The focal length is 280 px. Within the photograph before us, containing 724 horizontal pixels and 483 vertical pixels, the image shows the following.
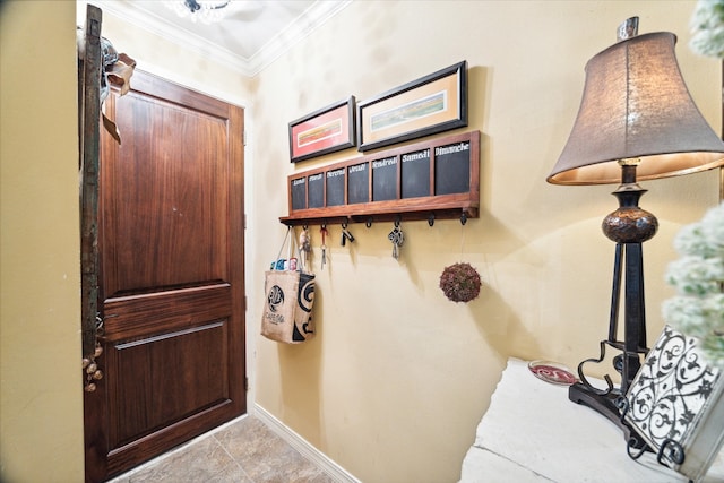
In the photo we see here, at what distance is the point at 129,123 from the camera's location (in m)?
1.52

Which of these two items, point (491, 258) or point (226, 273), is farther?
point (226, 273)

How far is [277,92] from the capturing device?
1803mm

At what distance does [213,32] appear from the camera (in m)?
1.67

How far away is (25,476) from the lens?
423mm

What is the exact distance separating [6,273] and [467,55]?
1.32 meters

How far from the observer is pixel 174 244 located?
1.68 m

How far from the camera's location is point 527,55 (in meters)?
0.93

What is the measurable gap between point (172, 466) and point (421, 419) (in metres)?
1.46

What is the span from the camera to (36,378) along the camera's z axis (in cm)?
44

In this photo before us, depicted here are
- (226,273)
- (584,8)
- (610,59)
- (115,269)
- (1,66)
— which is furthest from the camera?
(226,273)

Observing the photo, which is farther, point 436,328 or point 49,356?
point 436,328

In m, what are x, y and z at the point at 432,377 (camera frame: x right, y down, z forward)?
(0.29, 0.55, 1.16)

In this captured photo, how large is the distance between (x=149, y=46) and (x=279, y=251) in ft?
4.43

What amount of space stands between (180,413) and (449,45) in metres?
2.39

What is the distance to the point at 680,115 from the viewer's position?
0.52m

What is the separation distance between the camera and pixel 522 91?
0.94m

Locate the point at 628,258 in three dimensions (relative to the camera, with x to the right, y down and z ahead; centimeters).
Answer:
(57, 4, 61)

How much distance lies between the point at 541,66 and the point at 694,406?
0.94 metres

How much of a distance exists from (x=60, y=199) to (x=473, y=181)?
105 cm

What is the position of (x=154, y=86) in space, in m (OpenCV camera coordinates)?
(-1.16, -0.86, 1.59)

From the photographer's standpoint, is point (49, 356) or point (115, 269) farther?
point (115, 269)

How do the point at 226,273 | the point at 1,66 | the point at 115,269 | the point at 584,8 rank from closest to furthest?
1. the point at 1,66
2. the point at 584,8
3. the point at 115,269
4. the point at 226,273
